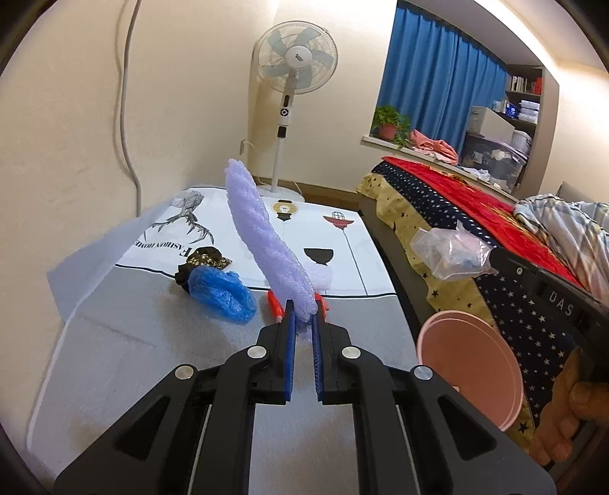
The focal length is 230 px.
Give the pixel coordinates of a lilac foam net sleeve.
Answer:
[263, 244]

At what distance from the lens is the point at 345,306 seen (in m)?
0.337

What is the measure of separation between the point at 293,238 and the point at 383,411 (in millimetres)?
431

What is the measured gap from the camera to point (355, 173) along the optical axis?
1.610 m

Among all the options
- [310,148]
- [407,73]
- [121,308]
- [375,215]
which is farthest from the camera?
[407,73]

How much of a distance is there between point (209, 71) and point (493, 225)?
87.0cm

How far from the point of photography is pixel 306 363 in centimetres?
24.9

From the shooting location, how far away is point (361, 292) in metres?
0.366

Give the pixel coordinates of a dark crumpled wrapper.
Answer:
[202, 263]

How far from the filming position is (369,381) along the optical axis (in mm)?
61

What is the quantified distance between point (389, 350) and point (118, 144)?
0.500m

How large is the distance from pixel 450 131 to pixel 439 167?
0.889 meters

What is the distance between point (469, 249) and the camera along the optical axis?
152 millimetres

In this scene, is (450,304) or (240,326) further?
(450,304)

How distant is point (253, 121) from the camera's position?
1353 mm

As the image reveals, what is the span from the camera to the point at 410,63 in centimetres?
157.8

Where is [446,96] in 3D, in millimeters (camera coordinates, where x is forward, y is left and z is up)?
(1703, -1462, 1570)

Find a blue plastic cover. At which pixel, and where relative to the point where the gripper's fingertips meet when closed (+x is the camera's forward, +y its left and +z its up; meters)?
[221, 293], offset (0.148, 0.105, -0.022)

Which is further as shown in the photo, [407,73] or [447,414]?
[407,73]

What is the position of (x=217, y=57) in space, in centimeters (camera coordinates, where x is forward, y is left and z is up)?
(50.1, 26.5, 58.2)

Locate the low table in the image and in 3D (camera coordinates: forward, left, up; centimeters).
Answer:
(126, 354), at (19.0, 20.5, -12.2)
